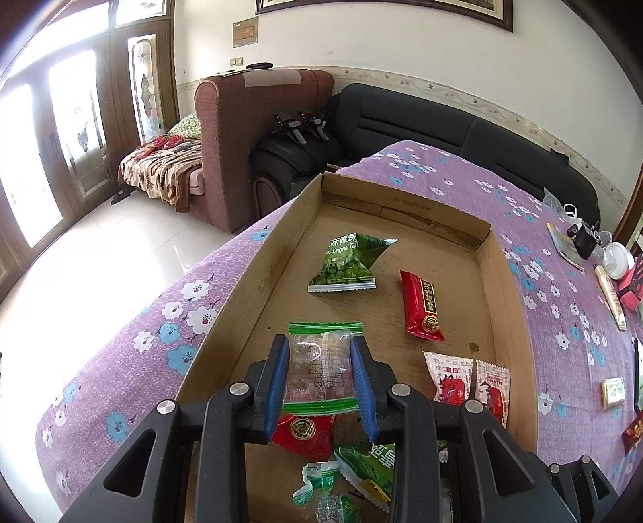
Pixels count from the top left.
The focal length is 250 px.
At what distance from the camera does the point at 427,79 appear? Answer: 41.7 inches.
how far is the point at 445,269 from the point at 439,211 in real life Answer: 2.6 inches.
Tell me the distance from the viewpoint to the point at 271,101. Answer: 39.8 inches.
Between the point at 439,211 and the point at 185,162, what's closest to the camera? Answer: The point at 439,211.
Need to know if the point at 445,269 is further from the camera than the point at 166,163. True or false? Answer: False.
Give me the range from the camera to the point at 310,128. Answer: 46.4 inches.
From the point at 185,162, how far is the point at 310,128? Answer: 31.7 inches.
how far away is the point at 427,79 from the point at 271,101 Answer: 38.8 inches.
